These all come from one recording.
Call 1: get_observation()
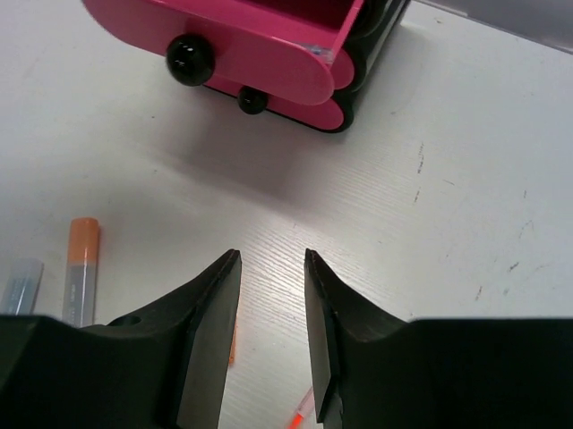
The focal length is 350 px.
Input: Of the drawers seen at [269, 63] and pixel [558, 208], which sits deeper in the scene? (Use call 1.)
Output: pixel [558, 208]
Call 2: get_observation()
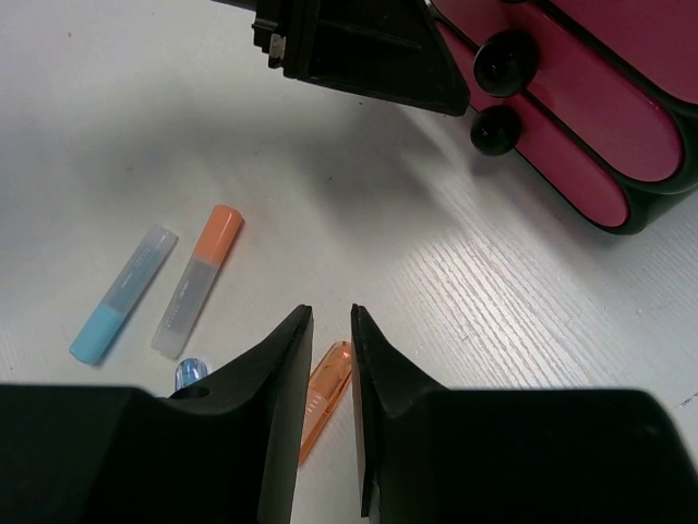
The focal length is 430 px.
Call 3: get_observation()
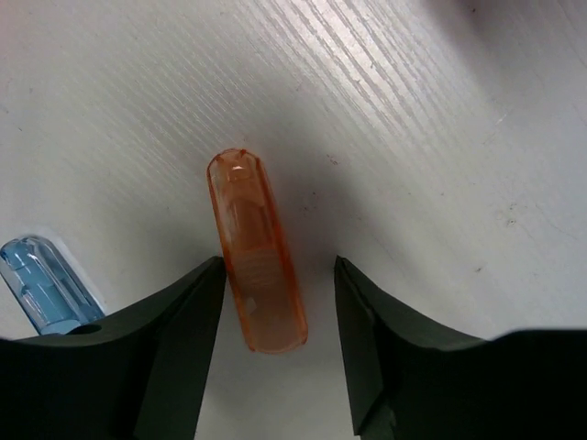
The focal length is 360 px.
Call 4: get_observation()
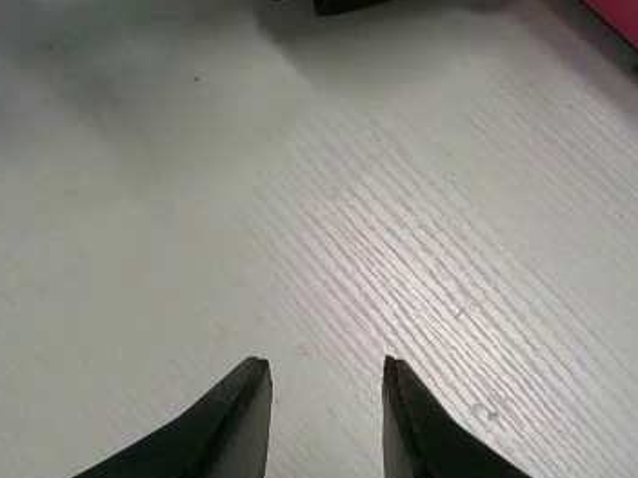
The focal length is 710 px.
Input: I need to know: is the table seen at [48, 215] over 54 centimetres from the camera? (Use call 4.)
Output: No.
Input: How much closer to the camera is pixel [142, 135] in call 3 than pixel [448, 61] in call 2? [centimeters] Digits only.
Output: 6.0
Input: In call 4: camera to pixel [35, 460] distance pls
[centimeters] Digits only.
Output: 27.4
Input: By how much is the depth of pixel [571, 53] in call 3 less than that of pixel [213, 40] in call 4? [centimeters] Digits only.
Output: 20.0
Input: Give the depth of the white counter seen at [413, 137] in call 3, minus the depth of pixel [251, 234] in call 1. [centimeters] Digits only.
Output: -19.8
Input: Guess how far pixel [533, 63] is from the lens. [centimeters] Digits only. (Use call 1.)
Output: 41.0
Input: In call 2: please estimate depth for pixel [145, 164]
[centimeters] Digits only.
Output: 37.4
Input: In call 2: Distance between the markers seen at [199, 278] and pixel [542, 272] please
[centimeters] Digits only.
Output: 23.9
